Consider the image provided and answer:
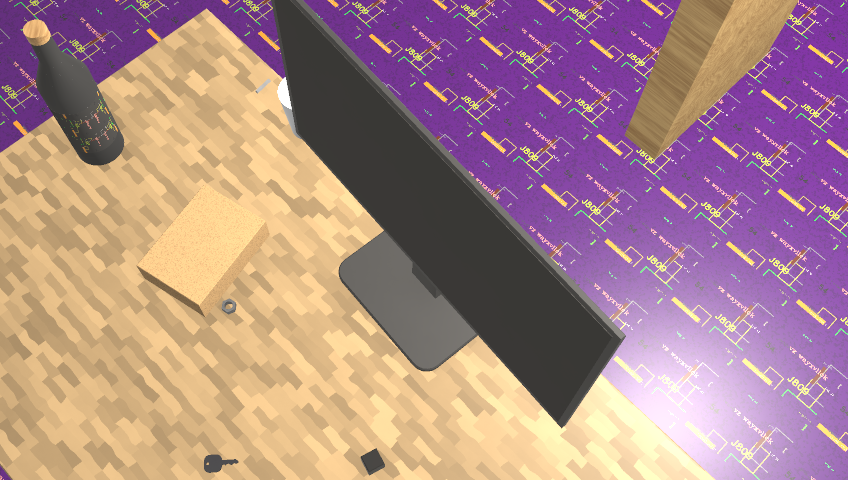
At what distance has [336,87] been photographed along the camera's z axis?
1.148 m

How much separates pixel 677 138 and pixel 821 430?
2.535ft

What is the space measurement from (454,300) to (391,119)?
328 mm

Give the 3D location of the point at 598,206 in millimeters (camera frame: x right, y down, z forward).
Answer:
(422, -81, 2259)

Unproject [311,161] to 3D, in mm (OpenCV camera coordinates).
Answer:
(-181, -127, 1506)

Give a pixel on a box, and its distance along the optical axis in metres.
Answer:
(204,250), 1.380 metres

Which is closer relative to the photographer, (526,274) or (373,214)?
(526,274)

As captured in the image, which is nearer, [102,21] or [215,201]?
[215,201]

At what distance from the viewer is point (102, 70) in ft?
7.834

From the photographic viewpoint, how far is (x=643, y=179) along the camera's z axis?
7.526ft

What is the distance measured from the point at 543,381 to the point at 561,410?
0.157 feet

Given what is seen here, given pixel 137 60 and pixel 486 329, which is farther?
pixel 137 60

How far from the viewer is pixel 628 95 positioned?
239.6cm

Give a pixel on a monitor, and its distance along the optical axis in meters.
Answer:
(437,232), 1.171 meters

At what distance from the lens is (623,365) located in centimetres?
209.3

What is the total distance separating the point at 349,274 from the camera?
1.414 metres

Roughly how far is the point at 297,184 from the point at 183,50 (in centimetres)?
33.0

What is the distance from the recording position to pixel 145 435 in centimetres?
131.4

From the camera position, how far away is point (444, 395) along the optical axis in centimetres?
134.9
